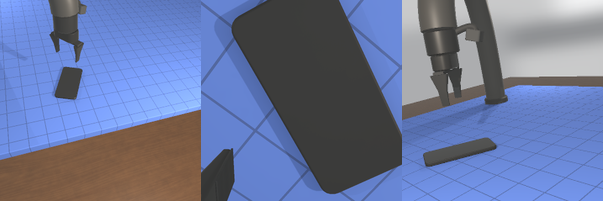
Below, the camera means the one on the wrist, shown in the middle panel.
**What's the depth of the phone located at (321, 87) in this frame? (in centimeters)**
Around 23.0 cm.

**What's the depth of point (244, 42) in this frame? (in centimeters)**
Around 22.1 cm.

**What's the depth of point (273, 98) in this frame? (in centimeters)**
Around 23.3 cm.

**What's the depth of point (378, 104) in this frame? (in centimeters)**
Around 23.3 cm.

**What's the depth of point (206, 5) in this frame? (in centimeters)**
Around 22.2 cm.

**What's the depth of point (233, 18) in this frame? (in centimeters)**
Around 22.4 cm.

